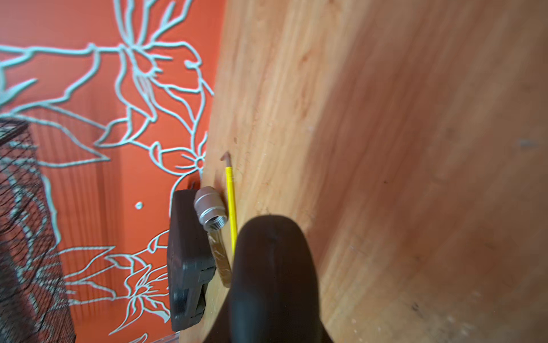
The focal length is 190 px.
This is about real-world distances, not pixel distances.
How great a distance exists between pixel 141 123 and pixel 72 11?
180 mm

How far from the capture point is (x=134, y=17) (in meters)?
0.328

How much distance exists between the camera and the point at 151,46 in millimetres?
355

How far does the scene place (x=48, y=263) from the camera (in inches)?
17.16

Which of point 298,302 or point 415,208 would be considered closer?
point 298,302

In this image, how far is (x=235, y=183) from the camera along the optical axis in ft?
0.977

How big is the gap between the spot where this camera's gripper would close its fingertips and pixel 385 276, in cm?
6.9

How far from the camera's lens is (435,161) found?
92 mm

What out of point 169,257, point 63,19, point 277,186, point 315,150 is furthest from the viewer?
point 169,257

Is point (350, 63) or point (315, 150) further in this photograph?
point (315, 150)

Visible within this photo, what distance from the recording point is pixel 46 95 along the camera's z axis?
1.052ft

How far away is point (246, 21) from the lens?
272 millimetres

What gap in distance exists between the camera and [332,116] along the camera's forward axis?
143mm

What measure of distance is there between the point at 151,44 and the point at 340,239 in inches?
16.94

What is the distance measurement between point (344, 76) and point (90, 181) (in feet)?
1.699

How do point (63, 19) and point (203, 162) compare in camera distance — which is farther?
point (203, 162)

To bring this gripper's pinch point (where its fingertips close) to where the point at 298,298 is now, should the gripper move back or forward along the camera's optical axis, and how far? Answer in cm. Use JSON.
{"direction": "back", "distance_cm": 3.0}

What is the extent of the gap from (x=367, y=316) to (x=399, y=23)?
0.160 m

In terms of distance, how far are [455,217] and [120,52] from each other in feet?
1.570

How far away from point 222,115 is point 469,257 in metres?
0.347

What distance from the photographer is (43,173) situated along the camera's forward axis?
36.4 centimetres

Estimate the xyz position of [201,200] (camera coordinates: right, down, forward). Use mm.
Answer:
(-110, 50, 317)

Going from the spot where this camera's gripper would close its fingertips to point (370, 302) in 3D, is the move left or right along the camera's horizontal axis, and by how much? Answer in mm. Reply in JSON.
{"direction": "right", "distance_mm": 62}

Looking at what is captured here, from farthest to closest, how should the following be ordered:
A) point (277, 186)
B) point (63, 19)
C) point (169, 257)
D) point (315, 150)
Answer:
1. point (169, 257)
2. point (63, 19)
3. point (277, 186)
4. point (315, 150)

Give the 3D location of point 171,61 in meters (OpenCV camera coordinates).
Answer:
(-0.191, -0.194, 0.378)

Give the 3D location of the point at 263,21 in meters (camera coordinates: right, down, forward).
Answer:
(-0.005, -0.163, 0.230)

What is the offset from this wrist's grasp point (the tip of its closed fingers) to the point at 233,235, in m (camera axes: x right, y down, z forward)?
(-0.053, 0.045, 0.191)
